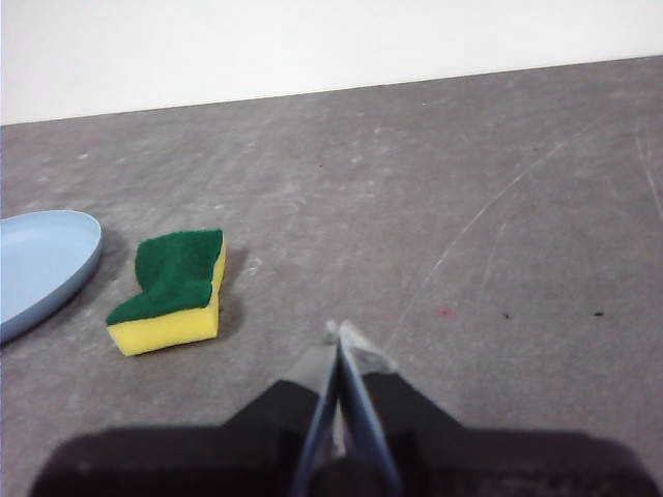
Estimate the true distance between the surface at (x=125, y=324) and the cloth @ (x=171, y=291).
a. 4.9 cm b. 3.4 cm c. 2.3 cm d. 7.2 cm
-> b.
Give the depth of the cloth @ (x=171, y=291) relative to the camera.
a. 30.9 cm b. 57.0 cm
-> a.
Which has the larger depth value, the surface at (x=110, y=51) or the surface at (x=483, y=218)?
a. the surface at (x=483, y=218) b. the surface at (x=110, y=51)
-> b.
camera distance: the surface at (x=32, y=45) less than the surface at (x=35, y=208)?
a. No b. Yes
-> a.
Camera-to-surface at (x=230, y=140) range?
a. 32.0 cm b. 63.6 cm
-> b.
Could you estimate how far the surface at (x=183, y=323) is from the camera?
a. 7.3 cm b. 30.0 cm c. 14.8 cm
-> b.
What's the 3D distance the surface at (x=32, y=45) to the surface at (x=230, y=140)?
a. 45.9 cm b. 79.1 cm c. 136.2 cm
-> a.
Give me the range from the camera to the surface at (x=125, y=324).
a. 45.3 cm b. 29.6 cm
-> b.
